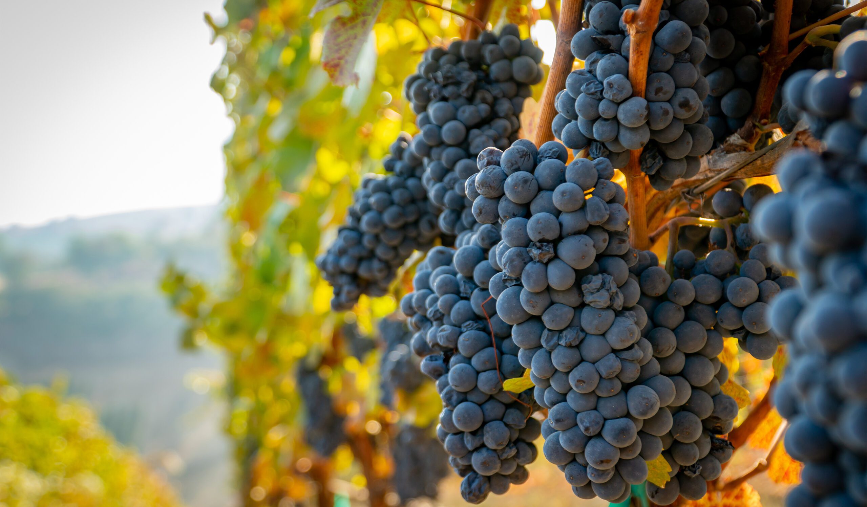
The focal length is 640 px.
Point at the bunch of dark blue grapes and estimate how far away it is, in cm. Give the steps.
Location: (576, 312)
Endpoints: (526, 143), (625, 497)
Apparent size = √((625 - 526)² + (497 - 143)²) = 368 px
True size ≈ 17.5 cm
Depth = focal length × true size / apparent size = 640 × 17.5 / 368 = 30.4 cm
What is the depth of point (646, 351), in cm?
31.2
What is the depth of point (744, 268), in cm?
33.2
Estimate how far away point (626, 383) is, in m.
0.316
